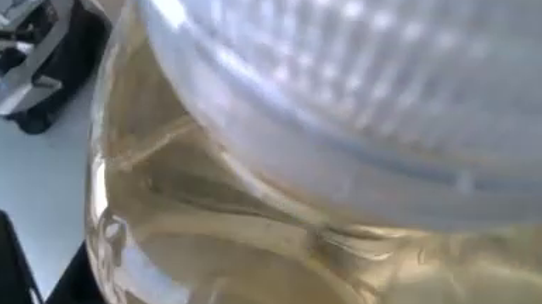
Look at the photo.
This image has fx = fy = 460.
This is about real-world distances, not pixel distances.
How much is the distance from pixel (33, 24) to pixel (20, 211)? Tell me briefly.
Roughly 0.83 metres.
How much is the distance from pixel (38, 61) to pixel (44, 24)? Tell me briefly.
Roughly 0.23 metres.
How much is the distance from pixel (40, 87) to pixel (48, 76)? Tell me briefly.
Roughly 0.06 metres.
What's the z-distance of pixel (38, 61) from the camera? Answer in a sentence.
Its depth is about 1.83 metres.
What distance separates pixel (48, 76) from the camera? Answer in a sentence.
I'd estimate 1.85 metres.
